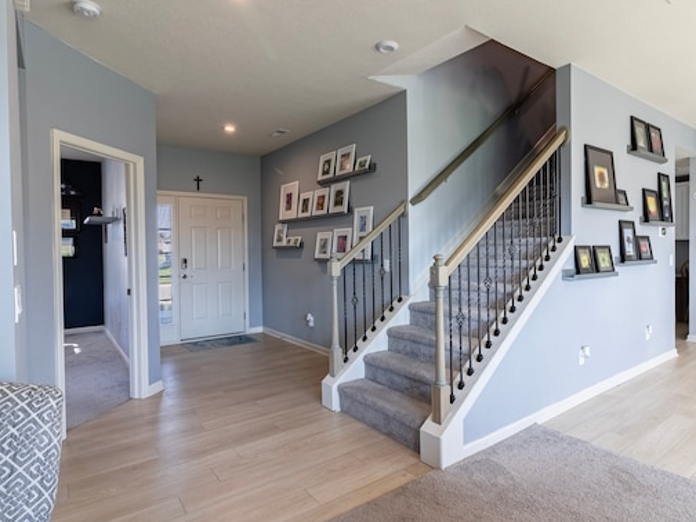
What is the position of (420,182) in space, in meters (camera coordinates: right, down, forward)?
(0.66, -0.70, 3.87)

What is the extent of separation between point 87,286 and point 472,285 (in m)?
6.37

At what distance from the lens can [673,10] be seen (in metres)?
2.41

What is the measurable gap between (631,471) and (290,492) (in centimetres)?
181

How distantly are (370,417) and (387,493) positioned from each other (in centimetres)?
83

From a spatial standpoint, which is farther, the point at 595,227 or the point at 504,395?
the point at 595,227

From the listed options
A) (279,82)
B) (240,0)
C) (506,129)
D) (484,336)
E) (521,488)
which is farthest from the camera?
(506,129)

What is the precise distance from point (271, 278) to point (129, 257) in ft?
8.37

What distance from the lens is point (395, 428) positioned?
274 cm

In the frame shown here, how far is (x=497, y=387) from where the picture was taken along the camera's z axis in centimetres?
259

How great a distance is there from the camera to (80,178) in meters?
7.24

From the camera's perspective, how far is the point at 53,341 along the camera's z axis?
9.85ft

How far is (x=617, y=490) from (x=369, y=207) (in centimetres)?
300

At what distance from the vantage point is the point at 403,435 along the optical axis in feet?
8.76

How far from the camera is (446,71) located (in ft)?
13.3

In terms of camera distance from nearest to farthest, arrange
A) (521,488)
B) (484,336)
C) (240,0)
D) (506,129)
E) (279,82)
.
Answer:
(521,488), (240,0), (484,336), (279,82), (506,129)

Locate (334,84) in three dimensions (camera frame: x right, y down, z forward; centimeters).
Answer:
(-10, -149, 371)

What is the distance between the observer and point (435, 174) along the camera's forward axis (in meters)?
3.98

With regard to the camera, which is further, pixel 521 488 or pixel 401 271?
pixel 401 271

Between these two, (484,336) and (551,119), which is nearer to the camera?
(484,336)

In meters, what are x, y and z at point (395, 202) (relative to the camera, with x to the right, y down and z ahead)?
(0.45, -0.53, 3.92)

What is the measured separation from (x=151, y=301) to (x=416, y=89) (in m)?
2.97

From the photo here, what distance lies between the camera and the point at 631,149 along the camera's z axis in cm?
366
